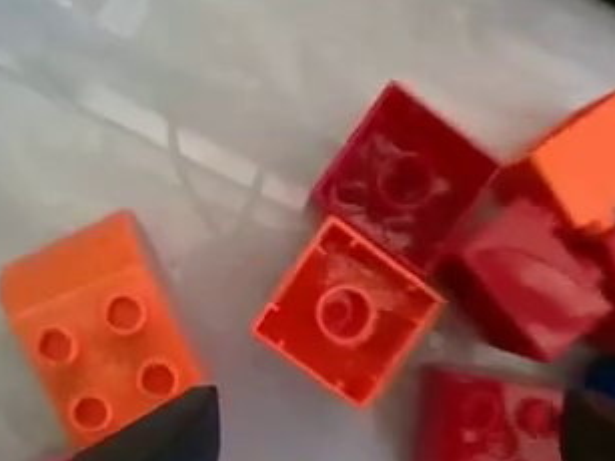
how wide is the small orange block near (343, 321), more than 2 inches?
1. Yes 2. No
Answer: 2
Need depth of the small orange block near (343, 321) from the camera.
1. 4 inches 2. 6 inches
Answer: 2
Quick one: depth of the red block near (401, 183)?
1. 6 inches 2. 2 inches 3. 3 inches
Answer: 1
